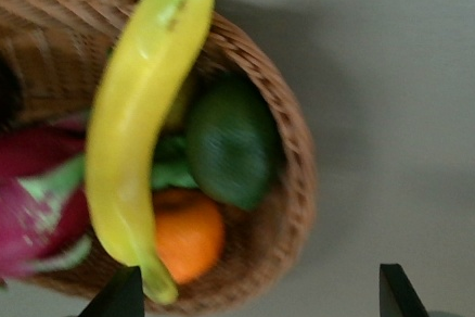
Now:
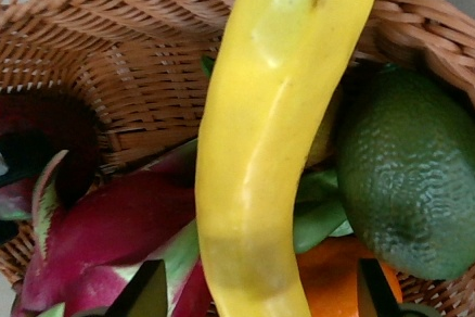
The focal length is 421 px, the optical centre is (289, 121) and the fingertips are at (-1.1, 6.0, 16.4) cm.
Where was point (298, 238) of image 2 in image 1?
[156, 176]
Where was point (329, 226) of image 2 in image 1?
[177, 171]
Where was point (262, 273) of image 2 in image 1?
[125, 185]
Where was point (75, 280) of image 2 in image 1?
out of view
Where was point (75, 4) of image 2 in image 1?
out of view
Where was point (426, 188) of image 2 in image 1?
[231, 145]
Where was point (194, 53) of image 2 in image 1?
[103, 46]
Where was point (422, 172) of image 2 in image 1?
[230, 135]
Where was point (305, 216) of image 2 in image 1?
[162, 164]
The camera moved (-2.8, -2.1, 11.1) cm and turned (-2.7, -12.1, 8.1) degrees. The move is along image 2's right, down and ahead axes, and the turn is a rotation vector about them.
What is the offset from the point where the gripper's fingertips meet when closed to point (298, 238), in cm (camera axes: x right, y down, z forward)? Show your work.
Same point in image 1: (156, 176)
Lens distortion: small
Without the rotation = (156, 176) rotated by (2.7, 12.1, -8.1) degrees = (256, 165)
Shift in y = 165 - 238 = -73 px
Pixels from centre = 165 - 121 = 44 px
Depth = (focal length × move down - pixels from centre × move ahead) / shift = (421 × (-2.1) - 44 × 11.1) / (-73) = (-884.1 - 488.4) / (-73) = -1372.5 / (-73) = 18.8 cm
Right of the camera = (x - centre x) × depth / focal length = (298 - 289) × 18.8 / 421 = 0.4 cm
Down from the camera = (y - centre y) × depth / focal length = (238 - 121) × 18.8 / 421 = 5.2 cm
From the fingertips = (right, down, depth) - fingertips = (0.4, 5.2, 18.8) - (-1.1, 6.0, 16.4) = (1.5, -0.8, 2.4) cm
Between the fingers? no
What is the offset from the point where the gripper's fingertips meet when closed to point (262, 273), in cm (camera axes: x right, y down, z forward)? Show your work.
Same point in image 1: (125, 185)
Lens distortion: small
Without the rotation = (125, 185) rotated by (2.7, 12.1, -8.1) degrees = (230, 177)
Shift in y = 177 - 273 = -96 px
Pixels from centre = 177 - 121 = 56 px
Depth = (focal length × move down - pixels from centre × move ahead) / shift = (421 × (-2.1) - 56 × 11.1) / (-96) = (-884.1 - 621.6) / (-96) = -1505.7 / (-96) = 15.7 cm
Right of the camera = (x - centre x) × depth / focal length = (262 - 289) × 15.7 / 421 = -1.0 cm
Down from the camera = (y - centre y) × depth / focal length = (273 - 121) × 15.7 / 421 = 5.7 cm
From the fingertips = (right, down, depth) - fingertips = (-1.0, 5.7, 15.7) - (-1.1, 6.0, 16.4) = (0.1, -0.3, -0.7) cm
Between the fingers? yes
